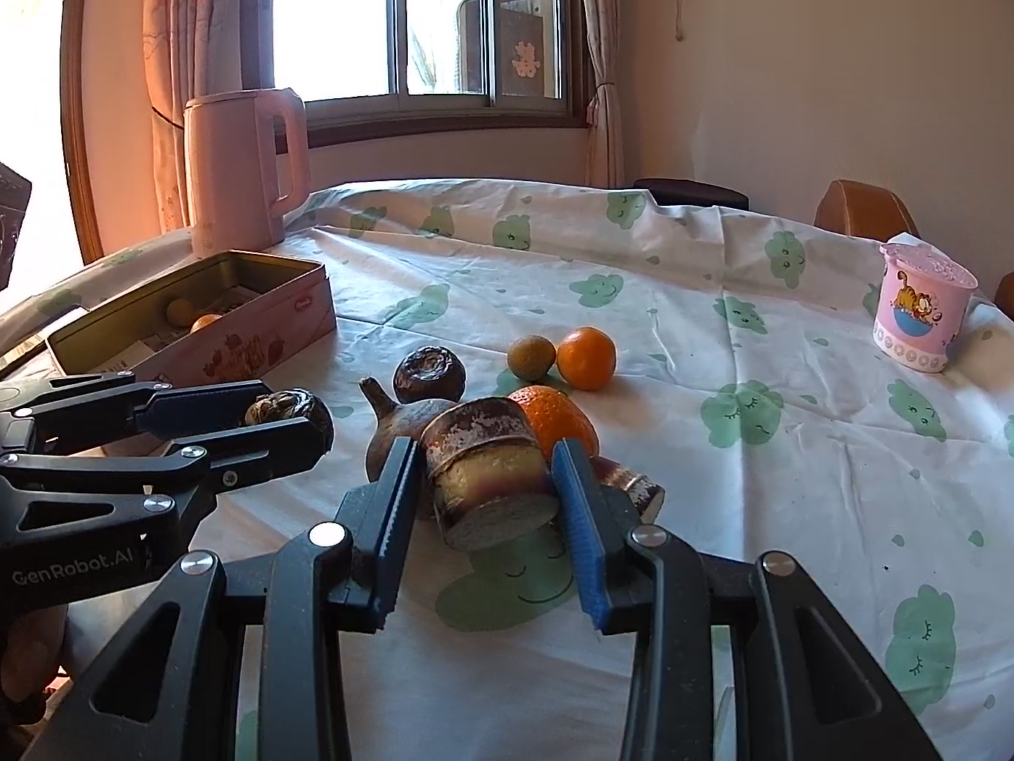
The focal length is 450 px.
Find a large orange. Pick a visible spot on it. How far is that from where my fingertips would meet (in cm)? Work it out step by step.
Where the fingertips would meet: pixel (486, 456), depth ≈ 12.9 cm
Large orange: pixel (585, 355), depth ≈ 23.4 cm
Ahead = object depth − fingertip depth = 23.4 − 12.9 = 10.5 cm
Right of the fingertips ≈ 5.4 cm
Down from the fingertips ≈ -2.5 cm
Distance = √(ahead² + right² + down²) = √(10.5² + 5.4² + (-2.5)²) = 12.1 cm
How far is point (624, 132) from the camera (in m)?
2.385
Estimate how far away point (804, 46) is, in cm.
148.0
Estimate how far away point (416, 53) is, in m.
1.491
